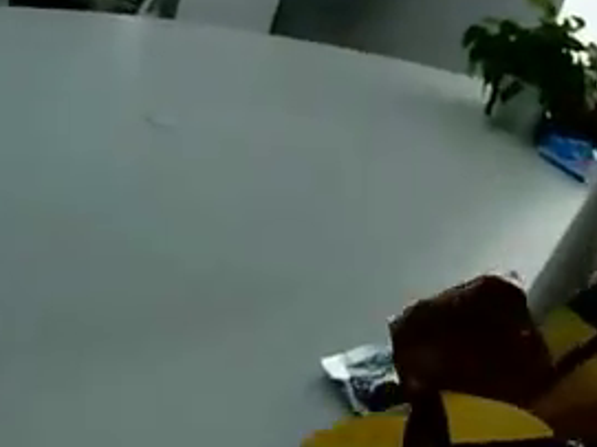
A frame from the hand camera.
distance camera to the sachet near (357, 366) (centimeters) ... 26
range to the green potted plant near (536, 62) (centimeters) ... 91
nearest to cam (the big white table near (29, 227)|the spot at pixel (84, 355)) ... spot at pixel (84, 355)
far object the spot at pixel (428, 56) vs the spot at pixel (450, 161) ... spot at pixel (428, 56)
